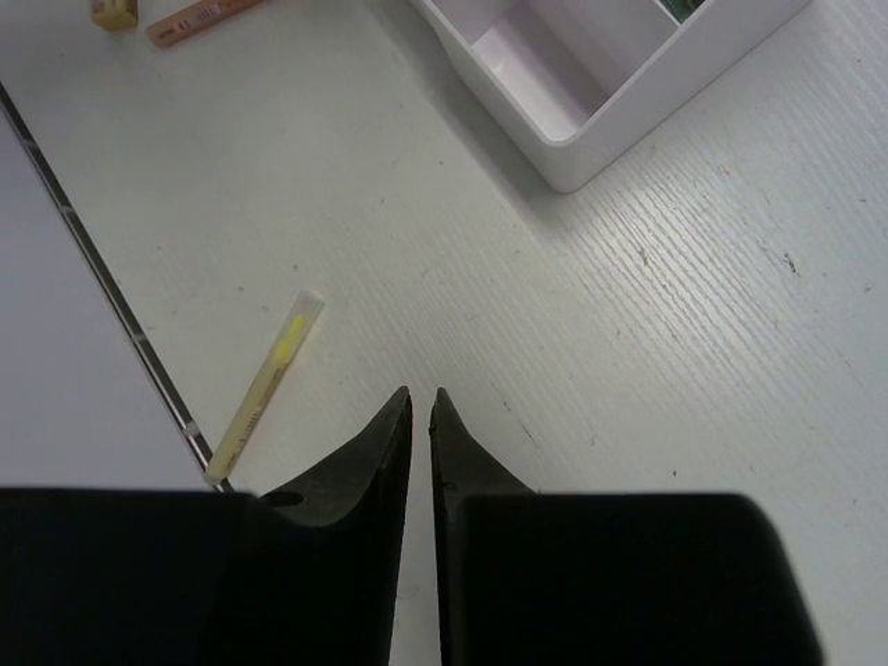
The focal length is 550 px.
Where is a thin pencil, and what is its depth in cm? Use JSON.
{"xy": [264, 389], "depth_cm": 28.9}
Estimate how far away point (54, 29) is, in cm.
33.4
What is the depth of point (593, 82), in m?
0.253
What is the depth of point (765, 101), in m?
0.237
